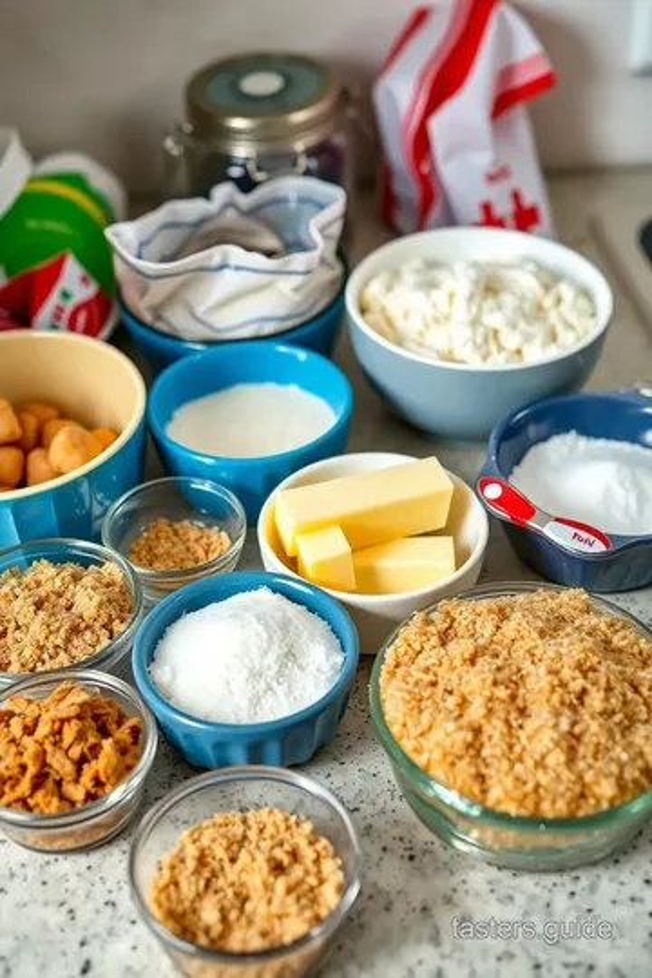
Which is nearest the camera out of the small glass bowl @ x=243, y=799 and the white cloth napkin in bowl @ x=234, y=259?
the small glass bowl
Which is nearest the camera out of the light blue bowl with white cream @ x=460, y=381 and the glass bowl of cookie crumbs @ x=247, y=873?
the glass bowl of cookie crumbs
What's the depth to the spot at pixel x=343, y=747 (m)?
1.001 m
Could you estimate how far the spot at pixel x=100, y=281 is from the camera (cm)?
122.2 cm
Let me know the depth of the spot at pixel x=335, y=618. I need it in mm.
1009 mm
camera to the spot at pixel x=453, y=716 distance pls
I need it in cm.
93.2 cm
